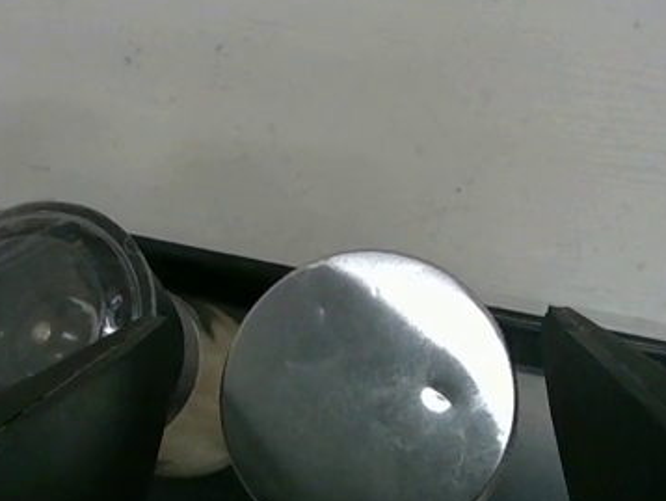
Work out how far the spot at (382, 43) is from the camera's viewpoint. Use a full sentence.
The photo places the spot at (382, 43) at a depth of 0.336 metres.
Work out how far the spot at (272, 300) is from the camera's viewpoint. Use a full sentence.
The photo places the spot at (272, 300) at a depth of 0.147 metres.
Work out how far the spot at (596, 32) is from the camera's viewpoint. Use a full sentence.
The photo places the spot at (596, 32) at a depth of 0.322 metres.
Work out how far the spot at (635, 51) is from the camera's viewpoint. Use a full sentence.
The photo places the spot at (635, 51) at a depth of 0.316 metres.
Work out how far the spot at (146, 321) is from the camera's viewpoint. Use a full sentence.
The photo places the spot at (146, 321) at a depth of 0.142 metres.
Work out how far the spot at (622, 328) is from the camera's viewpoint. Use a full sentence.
The photo places the spot at (622, 328) at a depth of 0.279 metres.
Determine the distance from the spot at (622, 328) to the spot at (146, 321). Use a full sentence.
In the real scene, the spot at (622, 328) and the spot at (146, 321) are separated by 0.203 metres, point to point.
